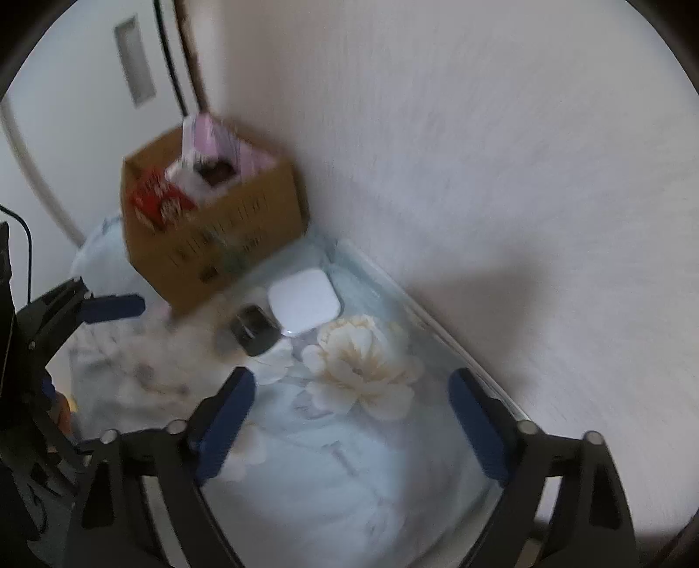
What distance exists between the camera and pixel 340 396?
207mm

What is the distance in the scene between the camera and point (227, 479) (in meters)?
0.166

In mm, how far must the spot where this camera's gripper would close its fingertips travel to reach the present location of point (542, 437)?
93

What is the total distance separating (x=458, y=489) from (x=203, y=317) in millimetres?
284

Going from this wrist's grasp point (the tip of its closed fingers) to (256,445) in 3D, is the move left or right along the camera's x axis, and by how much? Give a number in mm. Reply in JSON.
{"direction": "left", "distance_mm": 75}

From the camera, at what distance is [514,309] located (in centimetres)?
15.1

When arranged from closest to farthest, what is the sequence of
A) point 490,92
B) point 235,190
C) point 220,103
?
point 490,92
point 235,190
point 220,103

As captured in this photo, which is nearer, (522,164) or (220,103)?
(522,164)

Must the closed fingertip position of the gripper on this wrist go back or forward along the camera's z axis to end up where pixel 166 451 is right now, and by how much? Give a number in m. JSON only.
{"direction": "back", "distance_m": 0.077}

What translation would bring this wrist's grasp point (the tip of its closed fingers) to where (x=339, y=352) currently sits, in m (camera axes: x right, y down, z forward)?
(-0.009, 0.013, 0.096)

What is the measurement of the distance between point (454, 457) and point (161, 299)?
0.340 m

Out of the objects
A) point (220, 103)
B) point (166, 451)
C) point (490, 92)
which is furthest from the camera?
point (220, 103)

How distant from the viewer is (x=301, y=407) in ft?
0.664

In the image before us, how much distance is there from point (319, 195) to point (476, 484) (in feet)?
0.978

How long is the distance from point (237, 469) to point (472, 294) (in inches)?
9.04

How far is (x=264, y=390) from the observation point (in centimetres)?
21.0

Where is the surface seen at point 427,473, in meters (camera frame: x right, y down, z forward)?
(0.062, 0.138, 0.167)

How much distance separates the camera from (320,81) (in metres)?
0.159

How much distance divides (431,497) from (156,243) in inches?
11.79

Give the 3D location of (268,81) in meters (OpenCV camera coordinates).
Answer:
(-0.081, -0.218, 0.201)

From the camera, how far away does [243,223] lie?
0.239m

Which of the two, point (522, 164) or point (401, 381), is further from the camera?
point (401, 381)

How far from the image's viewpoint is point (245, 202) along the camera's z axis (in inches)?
8.90

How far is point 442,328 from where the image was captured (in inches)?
8.71

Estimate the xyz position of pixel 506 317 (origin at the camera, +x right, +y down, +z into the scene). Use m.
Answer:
(0.108, 0.016, 0.160)

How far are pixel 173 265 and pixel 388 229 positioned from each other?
7.58 inches

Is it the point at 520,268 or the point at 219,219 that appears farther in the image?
the point at 219,219
